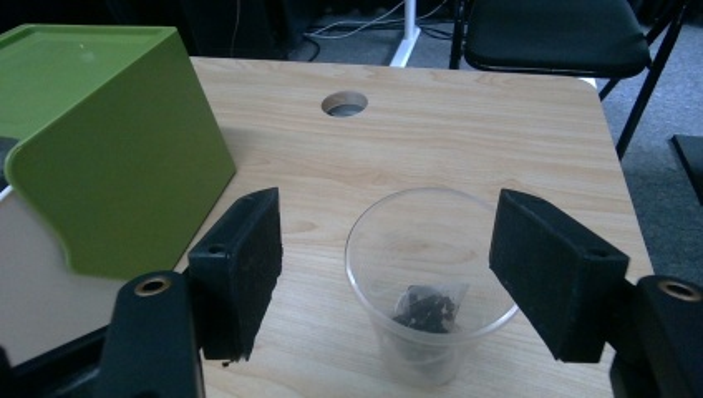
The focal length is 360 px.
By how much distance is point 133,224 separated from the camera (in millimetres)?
218

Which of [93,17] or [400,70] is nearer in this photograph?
[400,70]

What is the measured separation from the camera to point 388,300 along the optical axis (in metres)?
0.157

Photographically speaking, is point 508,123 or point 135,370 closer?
point 135,370

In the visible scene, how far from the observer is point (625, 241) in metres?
0.242

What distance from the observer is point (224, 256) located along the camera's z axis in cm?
6.8

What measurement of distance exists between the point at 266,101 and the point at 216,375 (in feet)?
0.948

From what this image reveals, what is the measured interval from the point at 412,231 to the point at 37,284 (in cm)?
18.0

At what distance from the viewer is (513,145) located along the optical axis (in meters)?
0.317

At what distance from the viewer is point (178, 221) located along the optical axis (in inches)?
10.13

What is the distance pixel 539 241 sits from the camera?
8.2 centimetres

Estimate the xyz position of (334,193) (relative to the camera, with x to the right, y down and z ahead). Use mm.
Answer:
(-14, -4, 298)

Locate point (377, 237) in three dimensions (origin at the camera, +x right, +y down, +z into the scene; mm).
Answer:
(11, 17, 157)

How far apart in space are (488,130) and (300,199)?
0.184 m

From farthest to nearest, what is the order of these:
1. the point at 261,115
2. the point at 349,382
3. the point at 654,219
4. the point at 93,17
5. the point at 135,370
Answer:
the point at 93,17, the point at 654,219, the point at 261,115, the point at 349,382, the point at 135,370

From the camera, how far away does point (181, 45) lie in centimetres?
23.9

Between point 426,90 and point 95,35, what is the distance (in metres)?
0.296

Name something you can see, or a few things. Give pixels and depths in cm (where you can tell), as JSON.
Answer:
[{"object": "wooden table", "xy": [463, 141], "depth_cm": 32.7}, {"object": "clear plastic cup", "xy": [431, 274]}, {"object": "green lid", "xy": [106, 150], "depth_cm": 19.5}, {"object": "small dark tea bag", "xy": [426, 305]}]
